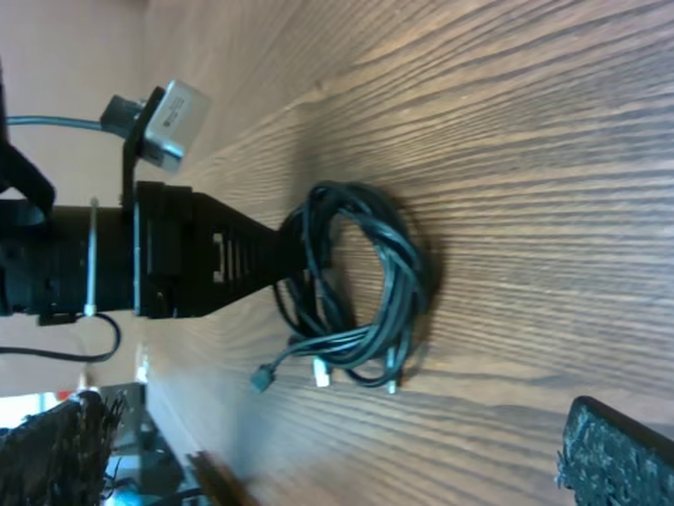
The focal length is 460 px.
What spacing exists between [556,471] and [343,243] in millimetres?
171

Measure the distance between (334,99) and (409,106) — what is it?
0.08 m

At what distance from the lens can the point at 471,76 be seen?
0.20 m

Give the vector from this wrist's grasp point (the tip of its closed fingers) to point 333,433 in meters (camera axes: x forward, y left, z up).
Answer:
(0.209, 0.004, -0.086)

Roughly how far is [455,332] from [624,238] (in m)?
0.09

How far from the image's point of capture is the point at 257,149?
414mm

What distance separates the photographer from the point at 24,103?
0.82 meters

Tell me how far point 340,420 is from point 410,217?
0.15 m

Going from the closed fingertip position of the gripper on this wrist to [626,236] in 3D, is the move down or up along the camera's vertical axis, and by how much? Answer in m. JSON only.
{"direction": "up", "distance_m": 0.040}

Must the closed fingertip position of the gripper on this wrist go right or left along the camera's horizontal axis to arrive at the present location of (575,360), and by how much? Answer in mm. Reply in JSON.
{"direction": "right", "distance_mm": 84}

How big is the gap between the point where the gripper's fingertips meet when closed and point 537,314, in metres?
0.11

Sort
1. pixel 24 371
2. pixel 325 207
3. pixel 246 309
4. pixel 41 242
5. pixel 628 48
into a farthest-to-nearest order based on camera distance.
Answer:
pixel 24 371 > pixel 246 309 > pixel 325 207 > pixel 41 242 > pixel 628 48

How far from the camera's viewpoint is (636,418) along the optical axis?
14.4 centimetres

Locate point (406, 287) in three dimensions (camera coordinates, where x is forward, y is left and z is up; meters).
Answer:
(0.219, -0.034, -0.017)

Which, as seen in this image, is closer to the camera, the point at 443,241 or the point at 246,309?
the point at 443,241

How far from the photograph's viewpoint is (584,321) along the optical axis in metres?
0.16

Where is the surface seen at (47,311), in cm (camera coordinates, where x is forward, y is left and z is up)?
(22.3, 14.1, -2.8)

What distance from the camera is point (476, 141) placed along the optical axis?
0.653 feet

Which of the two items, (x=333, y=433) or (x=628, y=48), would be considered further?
(x=333, y=433)

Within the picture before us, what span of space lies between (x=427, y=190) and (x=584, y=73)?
8.7 cm

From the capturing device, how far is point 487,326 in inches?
7.66

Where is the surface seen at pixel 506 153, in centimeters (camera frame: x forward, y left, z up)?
(18.6, -7.0, 4.1)

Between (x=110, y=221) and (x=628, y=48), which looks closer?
(x=628, y=48)

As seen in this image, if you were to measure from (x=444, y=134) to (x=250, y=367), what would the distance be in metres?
0.30

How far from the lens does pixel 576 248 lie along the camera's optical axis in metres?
0.16

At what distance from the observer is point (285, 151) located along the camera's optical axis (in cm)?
36.2

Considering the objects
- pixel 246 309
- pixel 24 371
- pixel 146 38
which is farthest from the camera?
pixel 146 38
